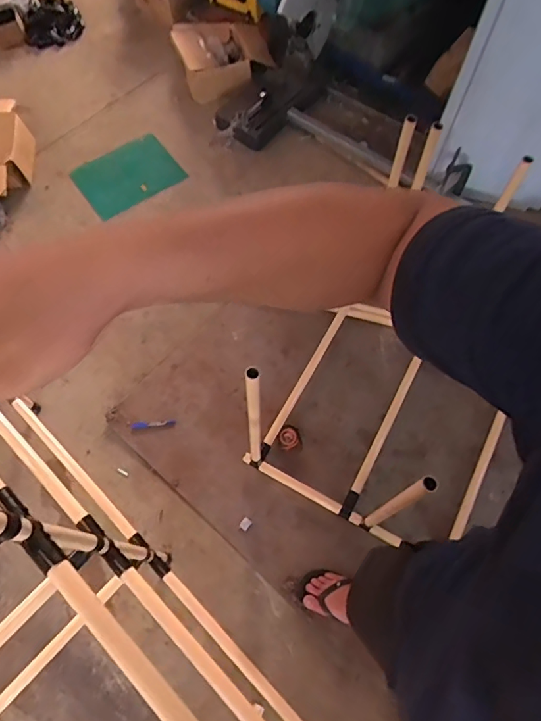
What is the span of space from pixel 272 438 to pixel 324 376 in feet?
0.922

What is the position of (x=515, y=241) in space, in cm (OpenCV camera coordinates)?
(14.7, -7.2, 29.0)

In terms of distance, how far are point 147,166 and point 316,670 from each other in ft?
6.393

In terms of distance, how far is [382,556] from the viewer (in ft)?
2.551

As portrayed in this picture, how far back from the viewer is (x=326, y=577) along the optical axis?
133.6cm

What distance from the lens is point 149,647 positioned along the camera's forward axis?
4.184ft

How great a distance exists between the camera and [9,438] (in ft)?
3.146

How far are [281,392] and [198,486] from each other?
1.338 ft

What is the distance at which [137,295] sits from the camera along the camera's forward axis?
0.917 feet

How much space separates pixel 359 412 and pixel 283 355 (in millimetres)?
309

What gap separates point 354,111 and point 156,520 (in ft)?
7.538

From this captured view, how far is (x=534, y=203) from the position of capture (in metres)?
2.117

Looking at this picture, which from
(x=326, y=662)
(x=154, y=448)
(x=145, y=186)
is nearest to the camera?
(x=326, y=662)

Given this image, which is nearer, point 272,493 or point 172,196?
point 272,493

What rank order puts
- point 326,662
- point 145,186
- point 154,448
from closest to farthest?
point 326,662
point 154,448
point 145,186

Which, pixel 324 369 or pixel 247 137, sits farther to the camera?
pixel 247 137

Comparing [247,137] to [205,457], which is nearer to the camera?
[205,457]

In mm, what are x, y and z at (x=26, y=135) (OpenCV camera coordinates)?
(-1089, -1007, 2146)

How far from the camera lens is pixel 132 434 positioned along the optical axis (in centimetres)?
152.5

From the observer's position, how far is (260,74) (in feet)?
7.720

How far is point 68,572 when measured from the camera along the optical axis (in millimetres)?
597

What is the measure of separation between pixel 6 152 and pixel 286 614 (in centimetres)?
217.7

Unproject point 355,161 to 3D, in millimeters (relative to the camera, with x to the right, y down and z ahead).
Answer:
(378, -890, 2147)
